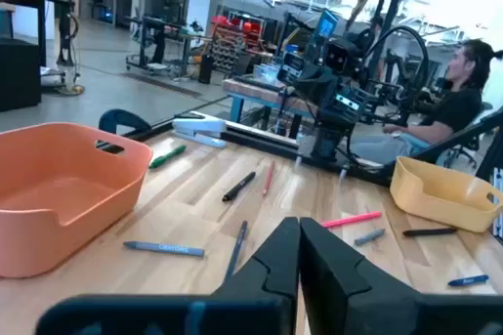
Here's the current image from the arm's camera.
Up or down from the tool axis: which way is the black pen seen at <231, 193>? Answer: Move down.
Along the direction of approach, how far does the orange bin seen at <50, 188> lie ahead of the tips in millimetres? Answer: 274 mm forward.
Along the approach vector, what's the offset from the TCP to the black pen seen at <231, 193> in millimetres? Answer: Approximately 376 mm.
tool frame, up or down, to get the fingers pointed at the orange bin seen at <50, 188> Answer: Move the gripper down.
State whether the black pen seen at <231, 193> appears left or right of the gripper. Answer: From what I can see, left.
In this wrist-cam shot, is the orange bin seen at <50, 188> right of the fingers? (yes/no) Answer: No.
